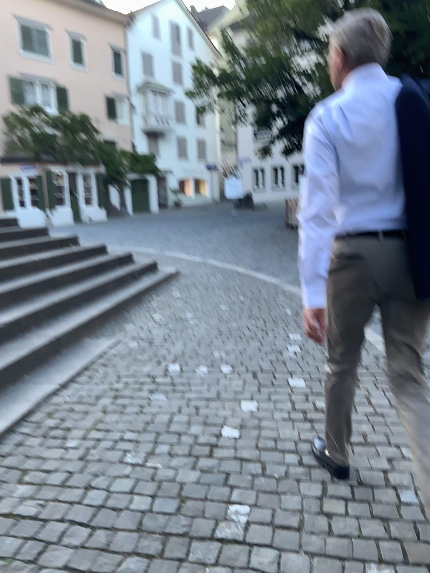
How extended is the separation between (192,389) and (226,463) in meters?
0.88

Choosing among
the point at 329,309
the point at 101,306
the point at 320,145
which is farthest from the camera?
the point at 101,306

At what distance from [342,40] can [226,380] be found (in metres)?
2.18

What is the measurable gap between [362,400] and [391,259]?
1482mm

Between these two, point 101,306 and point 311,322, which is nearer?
point 311,322

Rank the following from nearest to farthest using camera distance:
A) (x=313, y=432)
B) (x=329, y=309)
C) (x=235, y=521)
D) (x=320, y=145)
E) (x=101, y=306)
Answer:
(x=320, y=145) < (x=329, y=309) < (x=235, y=521) < (x=313, y=432) < (x=101, y=306)

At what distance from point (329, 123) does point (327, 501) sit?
146cm

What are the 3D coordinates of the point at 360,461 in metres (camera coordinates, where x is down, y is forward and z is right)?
(0.84, 2.22, 0.68)

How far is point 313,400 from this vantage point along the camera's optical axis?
113 inches

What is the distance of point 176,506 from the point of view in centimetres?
193

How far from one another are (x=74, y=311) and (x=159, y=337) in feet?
3.04

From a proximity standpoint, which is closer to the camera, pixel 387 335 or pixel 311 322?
pixel 311 322

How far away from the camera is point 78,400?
115 inches

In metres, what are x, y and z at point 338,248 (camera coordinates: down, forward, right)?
(-0.11, 1.64, 0.42)

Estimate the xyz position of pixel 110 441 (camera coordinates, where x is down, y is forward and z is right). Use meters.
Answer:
(0.82, 2.43, -0.53)

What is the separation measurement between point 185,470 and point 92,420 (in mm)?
741

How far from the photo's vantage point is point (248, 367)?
3.41m

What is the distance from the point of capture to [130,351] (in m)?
3.79

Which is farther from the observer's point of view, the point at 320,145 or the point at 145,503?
the point at 145,503

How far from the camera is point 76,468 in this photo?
7.22 ft

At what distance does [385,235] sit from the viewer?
1595 millimetres

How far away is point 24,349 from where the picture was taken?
11.3 feet

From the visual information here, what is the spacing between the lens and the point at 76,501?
197 cm
